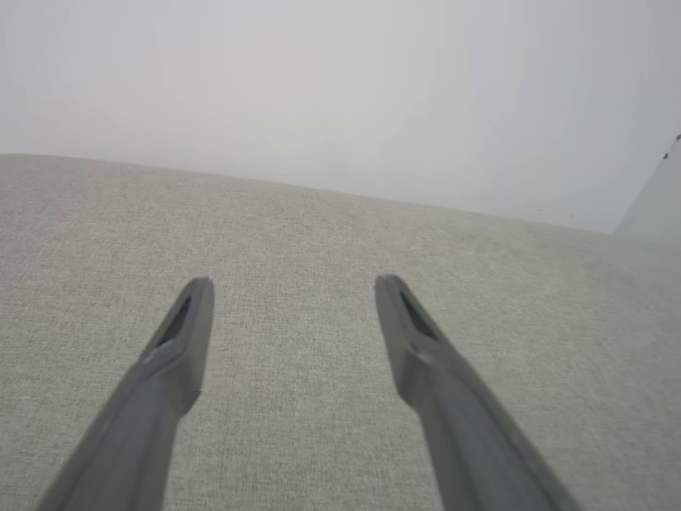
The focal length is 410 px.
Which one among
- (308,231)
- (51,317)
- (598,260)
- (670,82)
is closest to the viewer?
(51,317)

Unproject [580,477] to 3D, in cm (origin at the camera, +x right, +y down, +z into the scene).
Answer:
(12.9, 12.0, 24.0)

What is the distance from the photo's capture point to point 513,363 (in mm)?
291

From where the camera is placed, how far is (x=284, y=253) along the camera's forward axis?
13.26 inches

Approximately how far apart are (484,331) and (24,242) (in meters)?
0.35

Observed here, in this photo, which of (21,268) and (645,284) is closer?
(21,268)

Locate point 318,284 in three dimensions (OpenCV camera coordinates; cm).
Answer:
(-1.7, 2.1, 31.1)

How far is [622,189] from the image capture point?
76.3cm

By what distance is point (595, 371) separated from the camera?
0.999ft

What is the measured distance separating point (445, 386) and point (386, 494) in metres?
0.16

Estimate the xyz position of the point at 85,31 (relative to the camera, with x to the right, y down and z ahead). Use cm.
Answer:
(-32.8, -28.9, 47.1)

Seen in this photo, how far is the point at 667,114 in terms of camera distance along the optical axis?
688 mm

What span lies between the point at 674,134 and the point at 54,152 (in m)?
0.99

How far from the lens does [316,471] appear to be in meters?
0.20

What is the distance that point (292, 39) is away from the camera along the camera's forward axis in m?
0.52

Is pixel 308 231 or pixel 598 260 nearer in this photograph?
pixel 308 231

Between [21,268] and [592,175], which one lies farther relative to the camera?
[592,175]

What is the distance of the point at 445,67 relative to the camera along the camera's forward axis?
58.2 cm

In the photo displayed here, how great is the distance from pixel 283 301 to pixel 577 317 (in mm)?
240

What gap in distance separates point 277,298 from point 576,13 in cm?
59.2

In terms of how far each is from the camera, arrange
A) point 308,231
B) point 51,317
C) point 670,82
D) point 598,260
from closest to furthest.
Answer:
point 51,317
point 308,231
point 598,260
point 670,82

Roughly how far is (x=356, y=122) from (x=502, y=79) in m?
0.22

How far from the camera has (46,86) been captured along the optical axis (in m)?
0.50
